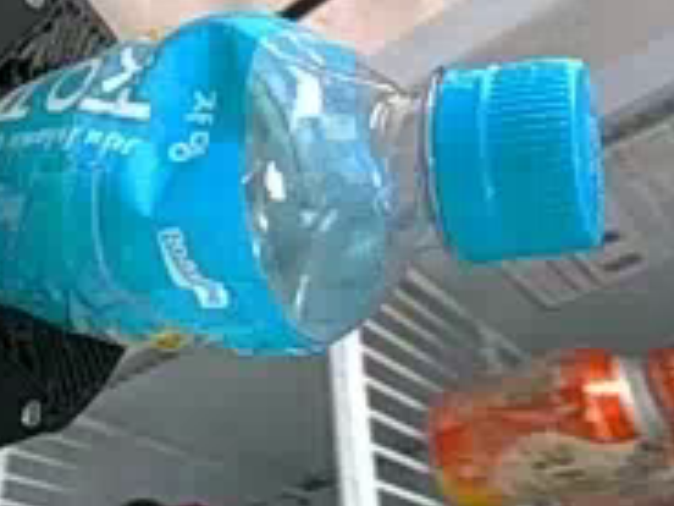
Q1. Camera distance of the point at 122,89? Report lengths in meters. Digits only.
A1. 0.12

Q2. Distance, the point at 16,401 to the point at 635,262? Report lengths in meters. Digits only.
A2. 0.44

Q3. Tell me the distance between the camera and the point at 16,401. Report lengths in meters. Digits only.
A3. 0.15

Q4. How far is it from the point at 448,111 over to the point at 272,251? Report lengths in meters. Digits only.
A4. 0.03

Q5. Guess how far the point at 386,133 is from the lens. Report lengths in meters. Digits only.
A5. 0.12

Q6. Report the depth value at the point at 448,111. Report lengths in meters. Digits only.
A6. 0.11

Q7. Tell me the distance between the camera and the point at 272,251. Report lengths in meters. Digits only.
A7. 0.11

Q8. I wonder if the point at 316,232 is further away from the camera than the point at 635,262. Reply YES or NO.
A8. NO

